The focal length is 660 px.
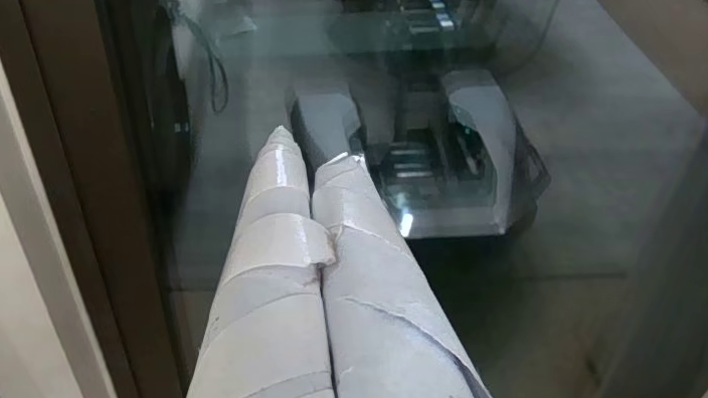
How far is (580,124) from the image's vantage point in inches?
29.78

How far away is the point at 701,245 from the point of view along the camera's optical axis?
905 mm

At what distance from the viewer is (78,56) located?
1.905ft

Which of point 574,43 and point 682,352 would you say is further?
point 682,352

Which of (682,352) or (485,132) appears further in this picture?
(682,352)

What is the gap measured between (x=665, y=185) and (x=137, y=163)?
61.6cm

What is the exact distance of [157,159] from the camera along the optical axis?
0.71 metres

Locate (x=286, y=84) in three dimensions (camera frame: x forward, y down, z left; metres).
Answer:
(0.676, -0.116, 0.071)

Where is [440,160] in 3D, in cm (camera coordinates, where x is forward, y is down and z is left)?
(76.7, -4.2, -9.6)

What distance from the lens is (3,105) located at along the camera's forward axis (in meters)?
0.57

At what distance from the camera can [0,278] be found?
627mm

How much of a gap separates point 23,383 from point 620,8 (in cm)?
78.1

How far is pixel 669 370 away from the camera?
109.9cm

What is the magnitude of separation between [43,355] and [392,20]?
54.2cm

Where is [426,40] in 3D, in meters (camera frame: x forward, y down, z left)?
(0.666, -0.154, -0.069)

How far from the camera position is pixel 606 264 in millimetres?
915

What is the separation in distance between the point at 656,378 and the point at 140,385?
822mm

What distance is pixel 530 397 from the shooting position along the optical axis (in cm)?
111.5

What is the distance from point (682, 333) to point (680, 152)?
0.37 meters

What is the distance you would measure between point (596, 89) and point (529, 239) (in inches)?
8.60
